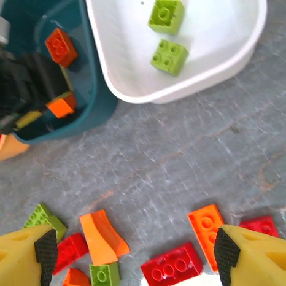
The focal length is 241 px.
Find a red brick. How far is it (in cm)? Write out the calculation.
Pixel: (172, 265)
Endpoints: (146, 280), (198, 256)
Size in the image = √((198 − 146)² + (280 − 256)²) = 57 px
Real size ≈ 6.7 cm
Distance from the camera = focal length × real size ÷ size in the image = 241 × 6.7 ÷ 57 = 28.3 cm
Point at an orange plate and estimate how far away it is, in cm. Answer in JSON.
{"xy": [206, 224], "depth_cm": 25.5}
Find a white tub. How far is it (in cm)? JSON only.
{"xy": [242, 49], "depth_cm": 19.5}
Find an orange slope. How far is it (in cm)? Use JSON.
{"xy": [102, 236], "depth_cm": 29.7}
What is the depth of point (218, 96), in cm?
26.6
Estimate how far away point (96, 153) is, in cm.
34.4
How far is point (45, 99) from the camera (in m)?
0.261
